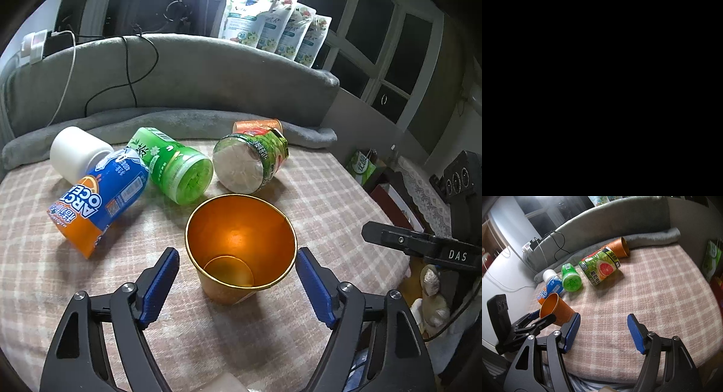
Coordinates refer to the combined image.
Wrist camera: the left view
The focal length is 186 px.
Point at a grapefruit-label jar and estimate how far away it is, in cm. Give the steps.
Location: (249, 162)
Edges: (237, 130), (265, 184)
Size in pixels = √((265 − 237)² + (184 − 130)²) = 61 px
Real size ≈ 7.6 cm
Distance = focal length × real size / size in pixels = 186 × 7.6 / 61 = 23.2 cm
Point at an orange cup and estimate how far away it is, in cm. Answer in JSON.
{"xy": [241, 247], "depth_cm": 17.0}
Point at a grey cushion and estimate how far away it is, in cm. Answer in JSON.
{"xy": [169, 78], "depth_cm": 26.4}
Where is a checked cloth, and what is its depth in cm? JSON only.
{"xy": [316, 196], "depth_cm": 30.8}
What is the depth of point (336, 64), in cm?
102.6
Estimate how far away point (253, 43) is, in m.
0.339
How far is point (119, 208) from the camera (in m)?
0.162
